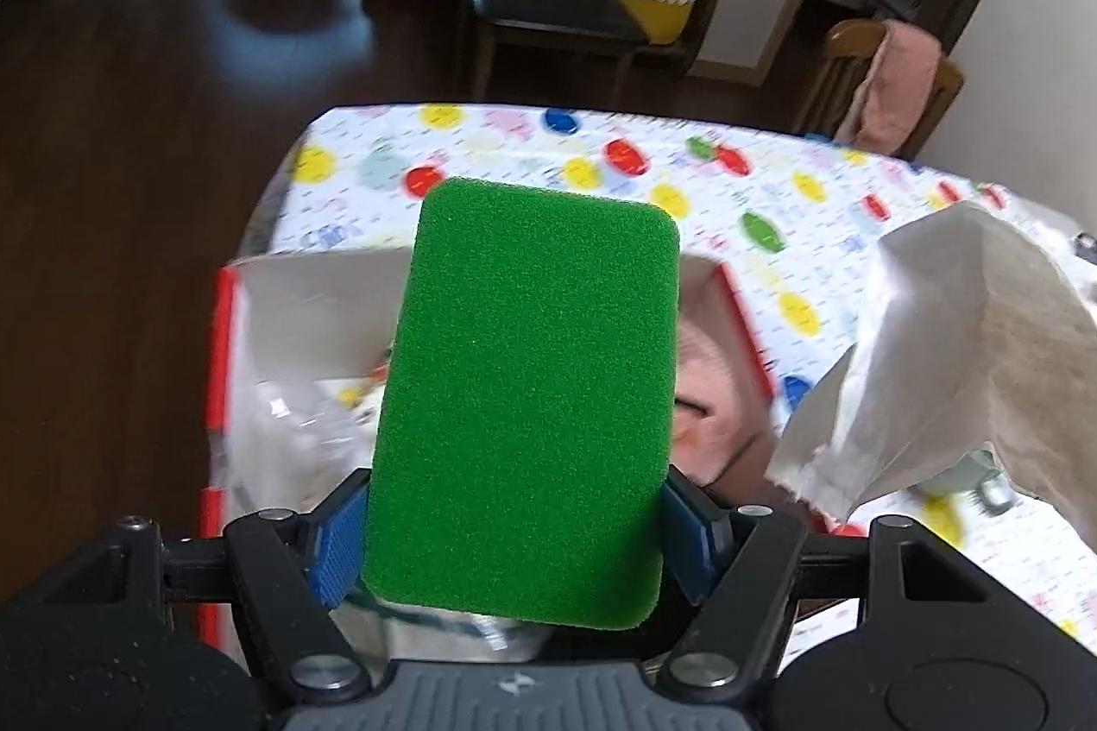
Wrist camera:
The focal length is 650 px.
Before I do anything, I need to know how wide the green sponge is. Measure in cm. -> 5.9
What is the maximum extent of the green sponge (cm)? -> 9.2
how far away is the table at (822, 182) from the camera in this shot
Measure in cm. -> 63.8
